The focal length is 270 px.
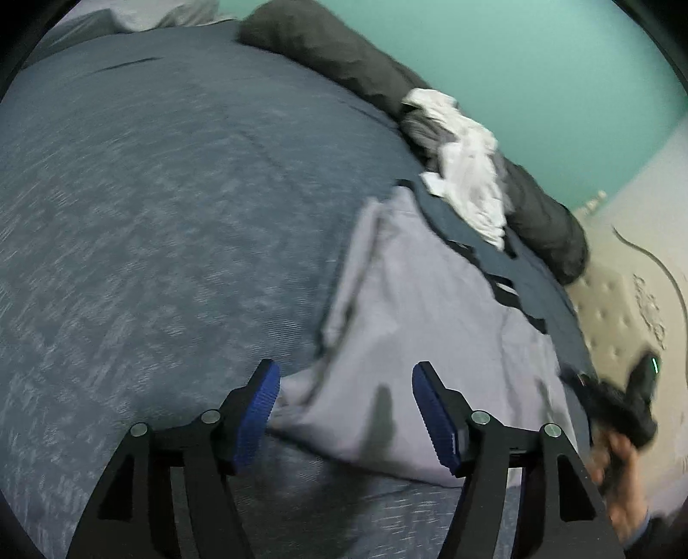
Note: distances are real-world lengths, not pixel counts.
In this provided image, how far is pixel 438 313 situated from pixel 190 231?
20.9cm

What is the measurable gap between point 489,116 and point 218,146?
1.164 meters

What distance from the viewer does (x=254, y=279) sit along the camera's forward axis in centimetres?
17.8

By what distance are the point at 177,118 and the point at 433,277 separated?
33.5 centimetres

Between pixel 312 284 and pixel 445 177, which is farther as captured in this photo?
pixel 445 177

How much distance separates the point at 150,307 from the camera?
124 millimetres

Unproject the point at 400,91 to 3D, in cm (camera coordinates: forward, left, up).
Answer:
(64.6, -17.2, 63.1)

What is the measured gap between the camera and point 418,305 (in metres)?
0.201

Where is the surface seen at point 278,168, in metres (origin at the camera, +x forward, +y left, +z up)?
(0.257, 0.073, 0.133)

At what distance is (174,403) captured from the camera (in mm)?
109

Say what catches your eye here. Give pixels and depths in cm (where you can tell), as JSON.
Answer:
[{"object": "blue-grey bedspread", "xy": [151, 215], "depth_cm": 14.7}, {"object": "cream tufted headboard", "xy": [624, 310]}, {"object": "shorts", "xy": [430, 310], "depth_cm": 21.0}]

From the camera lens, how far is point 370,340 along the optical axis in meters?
0.161

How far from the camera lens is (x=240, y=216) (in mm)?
195

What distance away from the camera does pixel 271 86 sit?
15.75 inches

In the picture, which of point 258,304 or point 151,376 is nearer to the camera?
point 151,376

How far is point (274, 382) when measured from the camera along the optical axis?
0.338ft

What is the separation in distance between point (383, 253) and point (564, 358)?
0.766 metres

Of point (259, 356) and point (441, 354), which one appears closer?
point (259, 356)
